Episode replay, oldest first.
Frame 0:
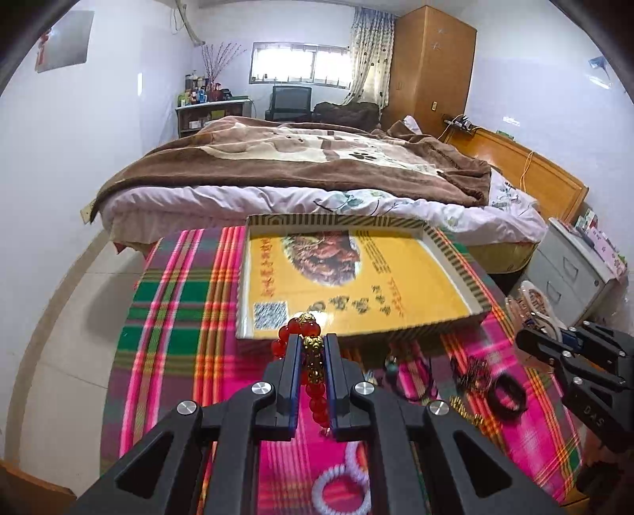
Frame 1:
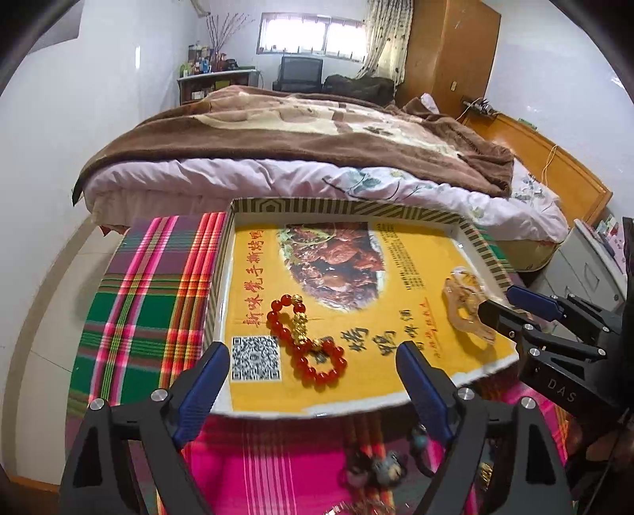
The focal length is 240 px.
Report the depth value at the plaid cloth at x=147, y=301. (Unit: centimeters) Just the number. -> 19.9
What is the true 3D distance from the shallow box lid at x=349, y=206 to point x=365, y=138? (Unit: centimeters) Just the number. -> 63.5
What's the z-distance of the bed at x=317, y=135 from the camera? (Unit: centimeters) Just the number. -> 70.6
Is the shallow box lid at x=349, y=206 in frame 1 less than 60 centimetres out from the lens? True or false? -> True
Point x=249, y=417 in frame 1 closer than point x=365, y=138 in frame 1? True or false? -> True
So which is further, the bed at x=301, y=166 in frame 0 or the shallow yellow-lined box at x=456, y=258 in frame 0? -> bed
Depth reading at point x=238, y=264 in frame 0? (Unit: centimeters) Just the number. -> 33.9
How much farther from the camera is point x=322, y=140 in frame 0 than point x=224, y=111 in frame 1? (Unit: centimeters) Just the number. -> 40.2
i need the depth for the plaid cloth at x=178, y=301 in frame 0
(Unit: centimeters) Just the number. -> 27.4
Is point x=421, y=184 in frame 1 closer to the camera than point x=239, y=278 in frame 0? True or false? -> False
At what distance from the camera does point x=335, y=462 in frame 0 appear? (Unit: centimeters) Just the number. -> 16.4
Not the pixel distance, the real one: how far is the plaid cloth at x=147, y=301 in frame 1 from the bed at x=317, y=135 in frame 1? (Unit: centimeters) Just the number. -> 72.7
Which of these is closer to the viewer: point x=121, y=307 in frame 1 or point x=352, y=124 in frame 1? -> point x=121, y=307 in frame 1
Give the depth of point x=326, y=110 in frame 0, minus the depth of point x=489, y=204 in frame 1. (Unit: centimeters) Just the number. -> 142.5
